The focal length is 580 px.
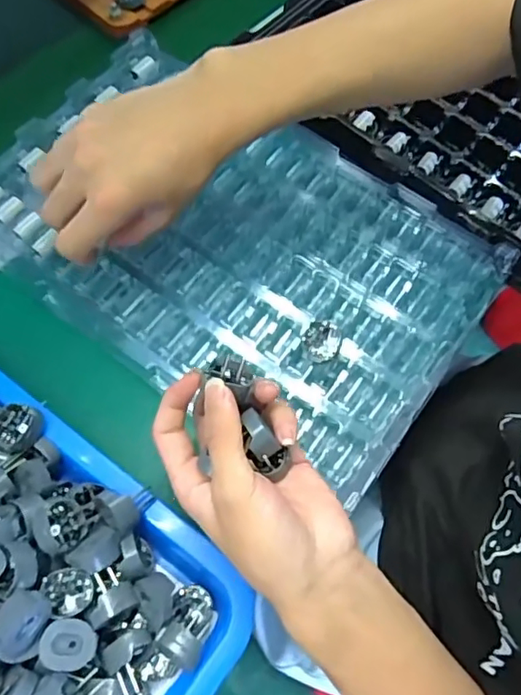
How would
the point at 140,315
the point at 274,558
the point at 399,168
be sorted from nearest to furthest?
the point at 274,558 < the point at 140,315 < the point at 399,168

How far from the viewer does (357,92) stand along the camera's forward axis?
0.353 meters

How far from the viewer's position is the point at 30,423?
0.361m

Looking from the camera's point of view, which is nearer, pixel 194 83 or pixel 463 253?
pixel 194 83

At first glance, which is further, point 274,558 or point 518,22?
point 518,22

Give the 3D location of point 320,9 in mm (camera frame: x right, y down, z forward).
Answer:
(57, -318, 544)

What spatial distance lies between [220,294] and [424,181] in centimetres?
19.2

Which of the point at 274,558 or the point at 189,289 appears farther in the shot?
the point at 189,289

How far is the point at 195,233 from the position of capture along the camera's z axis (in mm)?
440

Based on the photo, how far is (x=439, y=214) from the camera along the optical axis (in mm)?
436

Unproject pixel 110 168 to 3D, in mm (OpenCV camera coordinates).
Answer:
(-87, -104, 338)

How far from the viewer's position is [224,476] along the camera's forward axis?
28.5 cm

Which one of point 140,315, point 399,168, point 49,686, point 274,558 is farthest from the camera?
point 399,168

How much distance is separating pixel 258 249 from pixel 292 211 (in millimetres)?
43

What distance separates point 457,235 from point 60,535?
34.0 centimetres

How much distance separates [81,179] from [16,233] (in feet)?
0.377

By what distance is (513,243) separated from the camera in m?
0.440

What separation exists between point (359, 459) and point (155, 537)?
13.9cm

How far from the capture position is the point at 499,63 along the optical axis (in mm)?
349

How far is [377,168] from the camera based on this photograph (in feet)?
1.534

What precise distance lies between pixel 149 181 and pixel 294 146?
16.9 centimetres

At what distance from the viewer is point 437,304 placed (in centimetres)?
42.1

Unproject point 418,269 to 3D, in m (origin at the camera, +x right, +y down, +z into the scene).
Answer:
(0.120, -0.059, 0.436)
